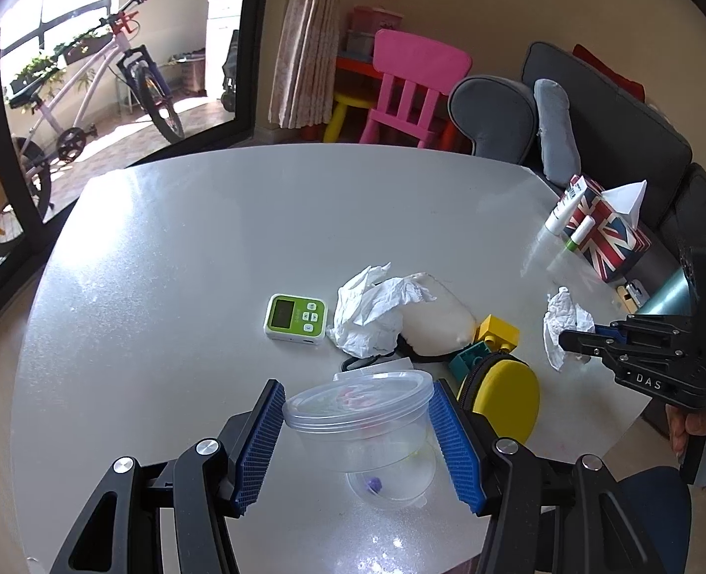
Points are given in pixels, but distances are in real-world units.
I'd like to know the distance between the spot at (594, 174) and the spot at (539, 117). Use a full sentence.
As the crow flies, the spot at (594, 174) to the spot at (539, 117) is 59.6 centimeters.
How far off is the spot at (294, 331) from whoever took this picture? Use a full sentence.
The spot at (294, 331) is at a depth of 22.4 centimeters.
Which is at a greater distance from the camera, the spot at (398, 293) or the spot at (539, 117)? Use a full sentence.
Ranking the spot at (398, 293) and the spot at (539, 117) by depth, the farther comes out as the spot at (539, 117).
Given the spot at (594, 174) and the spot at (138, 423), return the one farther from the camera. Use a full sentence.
Comparing the spot at (138, 423) and the spot at (594, 174), the more distant object is the spot at (594, 174).
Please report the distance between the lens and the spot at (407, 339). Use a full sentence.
From where the picture was taken, the spot at (407, 339) is about 22.8 centimeters away.
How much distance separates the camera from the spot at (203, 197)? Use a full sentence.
The distance between the lens and the spot at (203, 197) is 32.2 centimeters.
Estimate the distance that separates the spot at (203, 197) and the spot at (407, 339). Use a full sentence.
The vector from the spot at (203, 197) to the spot at (407, 339) has a length of 28.1 centimeters.
